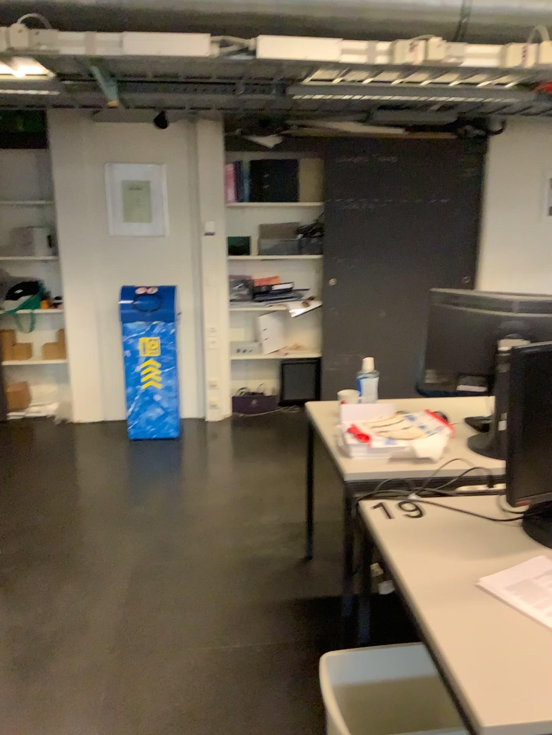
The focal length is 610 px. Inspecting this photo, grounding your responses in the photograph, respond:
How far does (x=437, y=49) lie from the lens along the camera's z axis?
2578mm

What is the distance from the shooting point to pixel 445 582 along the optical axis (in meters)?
1.31

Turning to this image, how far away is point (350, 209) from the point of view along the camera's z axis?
4.67 m

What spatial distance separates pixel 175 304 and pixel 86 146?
1.27 metres

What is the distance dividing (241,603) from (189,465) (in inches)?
60.5

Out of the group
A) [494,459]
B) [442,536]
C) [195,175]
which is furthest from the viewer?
[195,175]

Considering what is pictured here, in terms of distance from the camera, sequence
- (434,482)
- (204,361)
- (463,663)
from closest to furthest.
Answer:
(463,663), (434,482), (204,361)

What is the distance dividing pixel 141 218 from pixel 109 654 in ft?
10.3

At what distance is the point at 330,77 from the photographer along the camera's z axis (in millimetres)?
2938

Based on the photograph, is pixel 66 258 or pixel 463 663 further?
pixel 66 258

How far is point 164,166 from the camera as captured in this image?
4422 millimetres

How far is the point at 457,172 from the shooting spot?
472 cm

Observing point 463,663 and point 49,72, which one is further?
point 49,72

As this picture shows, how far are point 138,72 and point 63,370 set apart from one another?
2.52 m

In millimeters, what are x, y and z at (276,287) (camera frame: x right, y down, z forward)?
(-9, -617, 4828)

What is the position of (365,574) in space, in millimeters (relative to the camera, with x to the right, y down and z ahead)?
(275, 655, 1919)

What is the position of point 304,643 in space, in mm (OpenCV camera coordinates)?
(100, 1006, 2217)

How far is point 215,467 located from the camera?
12.6 ft

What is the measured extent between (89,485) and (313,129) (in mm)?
2782

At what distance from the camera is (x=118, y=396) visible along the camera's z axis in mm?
4812

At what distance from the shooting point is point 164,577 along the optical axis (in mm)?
2639

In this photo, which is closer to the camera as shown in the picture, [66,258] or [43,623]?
[43,623]

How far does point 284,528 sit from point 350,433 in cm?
114
